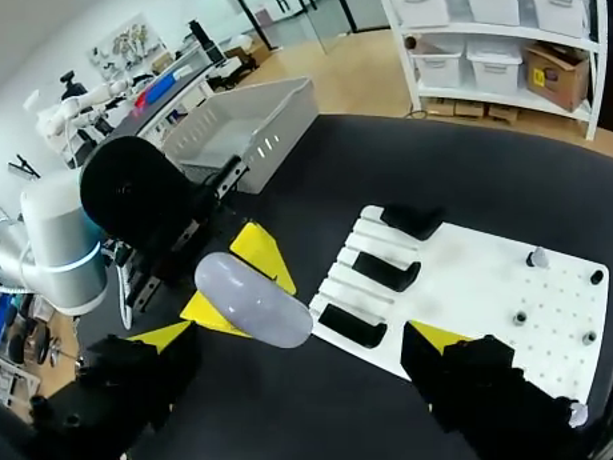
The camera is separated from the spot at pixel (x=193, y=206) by 18 centimetres.
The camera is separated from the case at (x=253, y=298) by 10 centimetres.
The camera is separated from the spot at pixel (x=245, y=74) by 347 centimetres.
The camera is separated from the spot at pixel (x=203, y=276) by 11 centimetres.
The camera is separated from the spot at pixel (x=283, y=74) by 286 centimetres.
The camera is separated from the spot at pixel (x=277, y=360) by 27 centimetres.
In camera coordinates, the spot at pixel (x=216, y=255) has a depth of 11 centimetres.
